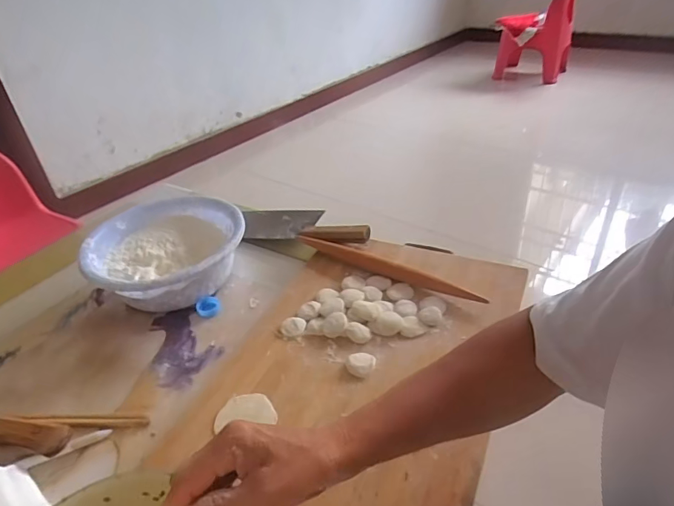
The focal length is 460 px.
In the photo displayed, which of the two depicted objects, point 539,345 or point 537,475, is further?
point 537,475

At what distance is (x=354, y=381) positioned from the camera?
0.522 m

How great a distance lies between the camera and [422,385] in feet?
1.159

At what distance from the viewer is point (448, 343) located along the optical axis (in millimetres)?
564

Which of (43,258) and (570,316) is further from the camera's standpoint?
(43,258)

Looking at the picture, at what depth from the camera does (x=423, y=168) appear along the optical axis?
122.8cm

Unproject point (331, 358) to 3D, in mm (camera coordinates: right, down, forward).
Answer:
(-7, 128, 556)

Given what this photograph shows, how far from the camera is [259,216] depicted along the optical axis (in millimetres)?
785

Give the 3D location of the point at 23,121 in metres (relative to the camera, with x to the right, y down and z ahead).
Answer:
(-1.081, -0.454, 1.575)

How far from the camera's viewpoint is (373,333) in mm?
574

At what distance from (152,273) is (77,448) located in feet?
0.876

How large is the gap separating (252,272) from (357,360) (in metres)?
0.273

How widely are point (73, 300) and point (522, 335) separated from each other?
2.241ft

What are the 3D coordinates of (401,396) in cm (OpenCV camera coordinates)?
(4.9, 10.8, 34.6)

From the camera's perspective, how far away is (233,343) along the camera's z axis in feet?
2.001

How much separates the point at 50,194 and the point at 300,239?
1.523 m

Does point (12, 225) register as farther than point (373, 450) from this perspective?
Yes

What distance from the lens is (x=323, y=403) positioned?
1.642 feet

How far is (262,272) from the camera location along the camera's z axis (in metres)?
0.744

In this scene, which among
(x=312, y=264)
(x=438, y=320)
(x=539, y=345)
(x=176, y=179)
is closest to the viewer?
(x=539, y=345)

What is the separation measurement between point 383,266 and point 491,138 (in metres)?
0.730

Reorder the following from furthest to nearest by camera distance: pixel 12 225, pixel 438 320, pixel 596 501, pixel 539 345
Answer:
pixel 12 225 > pixel 596 501 > pixel 438 320 > pixel 539 345

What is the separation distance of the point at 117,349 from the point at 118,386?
66 mm
